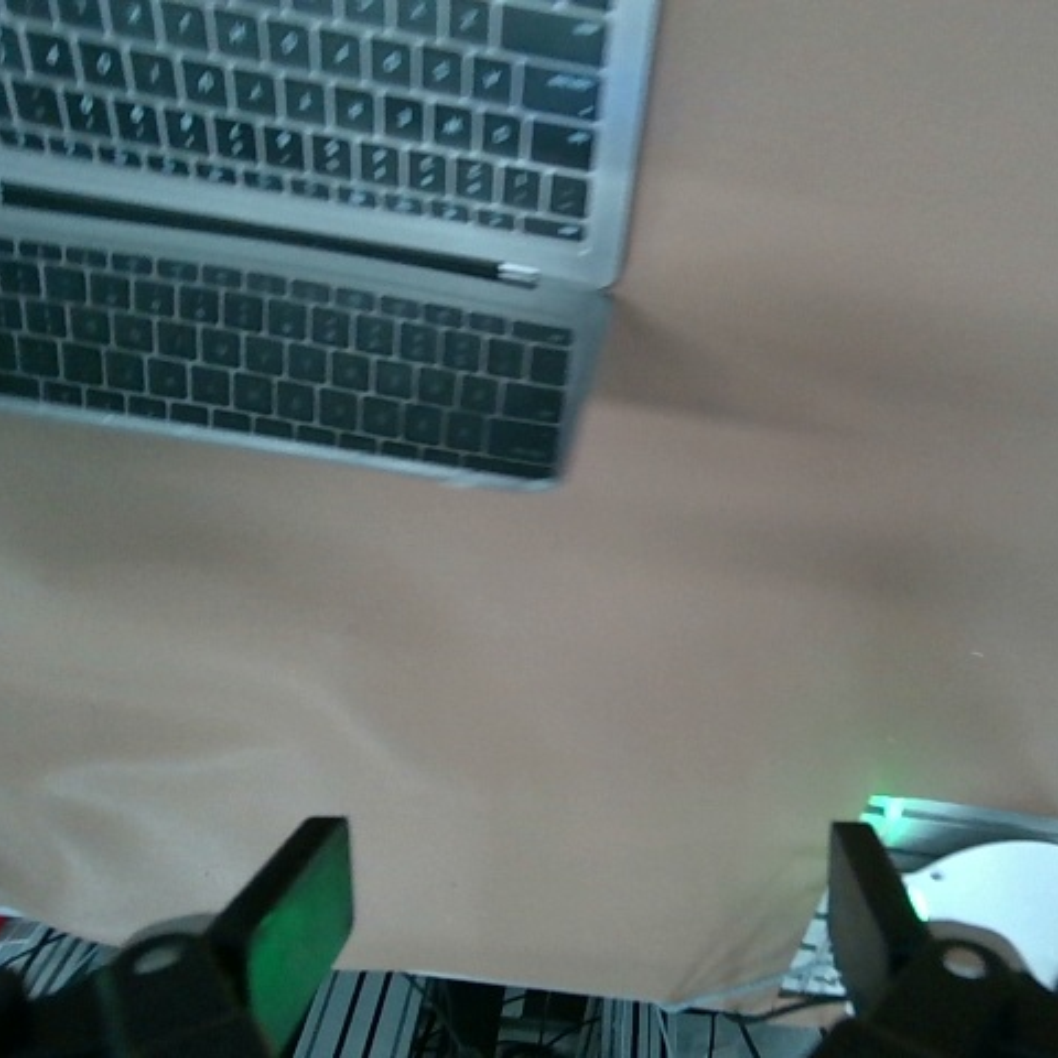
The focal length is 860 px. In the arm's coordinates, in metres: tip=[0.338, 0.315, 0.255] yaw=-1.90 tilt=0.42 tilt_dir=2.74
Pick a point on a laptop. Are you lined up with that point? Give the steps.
Laptop: pixel (322, 230)
Going straight down, the gripper lands at: (640, 368)
Error right in the image ≈ -0.131 m
Error up in the image ≈ 0.065 m
Image right, in the arm's axes = (cos(yaw), sin(yaw)) = (cos(-1.90), sin(-1.90)) = (-0.323, -0.946)
Image up, in the arm's axes = (-sin(yaw), cos(yaw)) = (0.946, -0.323)
Move = error right * image right + error up * image up = -0.131 * (-0.323, -0.946) + 0.065 * (0.946, -0.323) = (0.104, 0.103) m
New position = tip + move = (0.338, 0.315) + (0.104, 0.103) = (0.442, 0.418) m
Distance to move = sqrt(0.104^2 + 0.103^2) = 0.146 m
Lined up (within 0.02 m)? 0.146 >= 0.02, so no
